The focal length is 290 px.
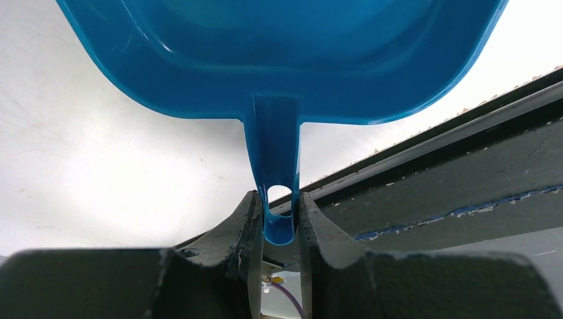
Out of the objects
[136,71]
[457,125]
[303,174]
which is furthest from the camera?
[303,174]

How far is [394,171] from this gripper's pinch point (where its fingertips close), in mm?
77

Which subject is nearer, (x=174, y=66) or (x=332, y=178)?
(x=174, y=66)

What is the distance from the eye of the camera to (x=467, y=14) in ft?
0.275

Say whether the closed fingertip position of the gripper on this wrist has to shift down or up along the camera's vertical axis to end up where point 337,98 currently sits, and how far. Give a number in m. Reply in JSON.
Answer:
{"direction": "up", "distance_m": 0.044}

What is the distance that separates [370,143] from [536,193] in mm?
118

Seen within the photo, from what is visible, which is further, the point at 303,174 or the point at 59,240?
the point at 59,240

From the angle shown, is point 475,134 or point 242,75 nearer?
point 242,75

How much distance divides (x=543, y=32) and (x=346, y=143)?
8.4 cm

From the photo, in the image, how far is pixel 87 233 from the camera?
310 millimetres

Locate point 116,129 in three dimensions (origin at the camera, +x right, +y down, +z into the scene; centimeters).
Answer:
(-9.4, -2.1, 15.5)

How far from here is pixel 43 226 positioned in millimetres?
299

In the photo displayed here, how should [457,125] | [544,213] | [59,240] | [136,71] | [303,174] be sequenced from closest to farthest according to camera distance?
1. [136,71]
2. [457,125]
3. [303,174]
4. [544,213]
5. [59,240]

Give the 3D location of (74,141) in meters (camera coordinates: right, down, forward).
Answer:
(-0.127, -0.015, 0.167)

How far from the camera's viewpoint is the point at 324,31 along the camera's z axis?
0.104m

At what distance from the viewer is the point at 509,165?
163 mm

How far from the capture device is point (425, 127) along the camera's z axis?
0.449ft

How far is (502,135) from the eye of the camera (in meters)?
0.147

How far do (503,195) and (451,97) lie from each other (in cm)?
10.7

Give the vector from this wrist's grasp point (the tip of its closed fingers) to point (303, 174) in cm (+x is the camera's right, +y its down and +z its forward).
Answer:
(1.0, -1.4, 2.9)

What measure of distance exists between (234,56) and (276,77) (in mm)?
18

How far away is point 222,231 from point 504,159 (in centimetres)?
15.8

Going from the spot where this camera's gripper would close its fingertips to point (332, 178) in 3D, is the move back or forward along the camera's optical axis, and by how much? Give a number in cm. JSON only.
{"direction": "forward", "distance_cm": 3.5}

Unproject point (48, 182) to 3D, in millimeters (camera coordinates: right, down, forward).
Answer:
(-181, 11, 213)

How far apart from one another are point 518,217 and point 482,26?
0.183 m

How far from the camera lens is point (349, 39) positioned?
0.105 meters

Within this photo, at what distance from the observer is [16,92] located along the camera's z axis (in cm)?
13.6
